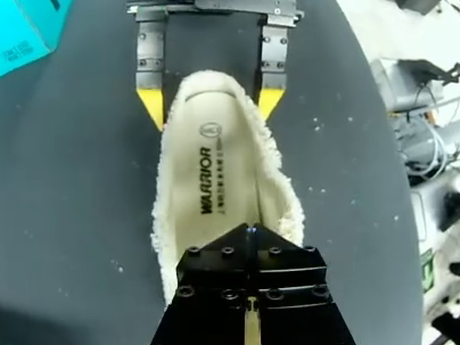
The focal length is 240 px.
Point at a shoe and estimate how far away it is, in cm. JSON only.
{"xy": [222, 170], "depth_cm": 17.4}
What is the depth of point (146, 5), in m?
0.148
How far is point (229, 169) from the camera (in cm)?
17.4
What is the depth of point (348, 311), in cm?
19.2
